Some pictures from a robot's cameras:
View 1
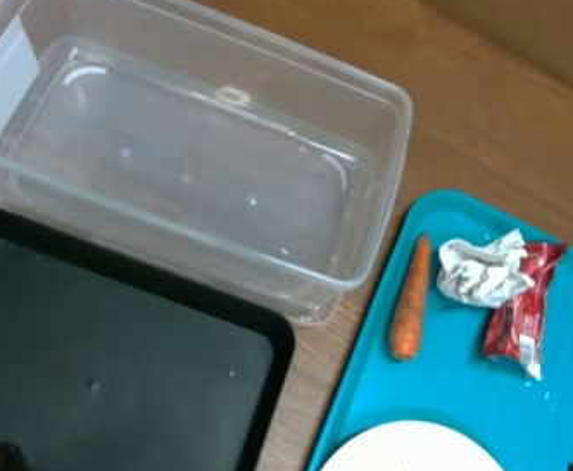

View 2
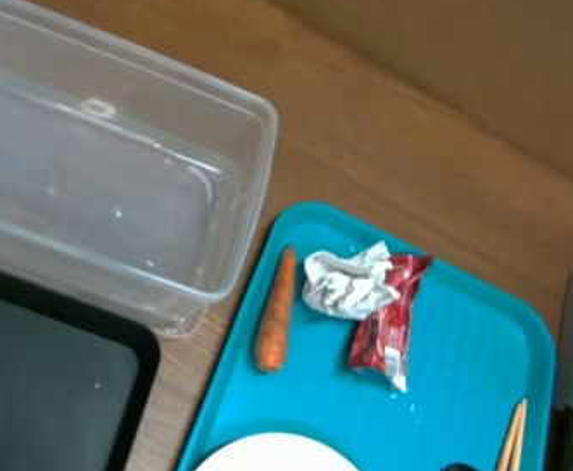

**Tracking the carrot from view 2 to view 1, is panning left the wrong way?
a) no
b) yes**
b

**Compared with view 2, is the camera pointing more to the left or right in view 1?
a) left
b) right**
a

